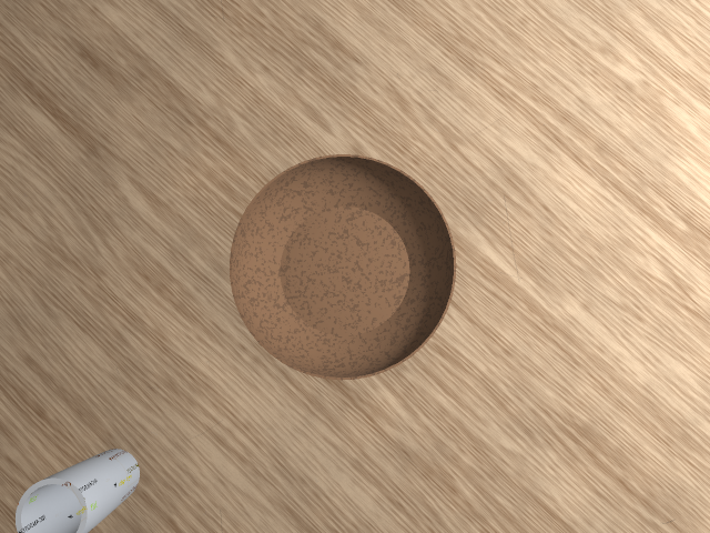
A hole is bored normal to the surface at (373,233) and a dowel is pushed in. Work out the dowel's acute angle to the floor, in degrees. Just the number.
90
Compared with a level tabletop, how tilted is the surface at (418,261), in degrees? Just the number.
37
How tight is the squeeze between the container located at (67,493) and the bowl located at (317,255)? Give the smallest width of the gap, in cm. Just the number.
11.0
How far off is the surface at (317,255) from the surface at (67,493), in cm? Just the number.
19.7
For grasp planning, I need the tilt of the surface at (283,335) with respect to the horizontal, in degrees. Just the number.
51
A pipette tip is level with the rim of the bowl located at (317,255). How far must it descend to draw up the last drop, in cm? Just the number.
3.4
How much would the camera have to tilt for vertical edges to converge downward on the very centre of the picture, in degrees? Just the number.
6
